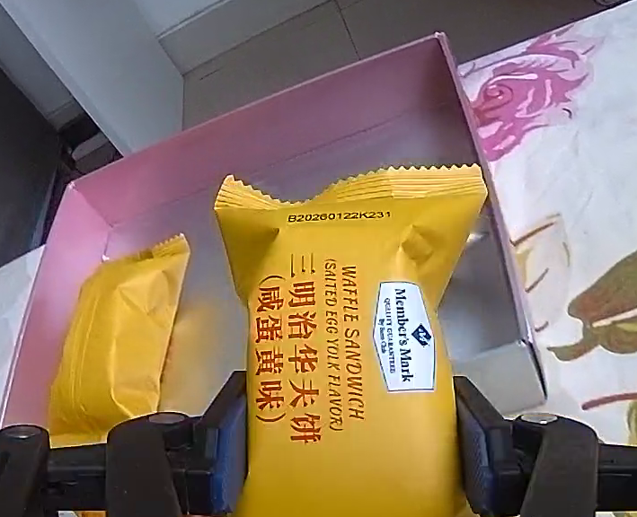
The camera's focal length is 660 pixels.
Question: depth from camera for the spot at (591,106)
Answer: It's about 32 cm away.

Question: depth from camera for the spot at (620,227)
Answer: It's about 27 cm away.

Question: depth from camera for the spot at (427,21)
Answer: It's about 102 cm away.

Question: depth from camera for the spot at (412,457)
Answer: It's about 12 cm away.

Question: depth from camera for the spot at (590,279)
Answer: It's about 26 cm away.

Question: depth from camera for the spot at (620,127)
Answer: It's about 30 cm away.

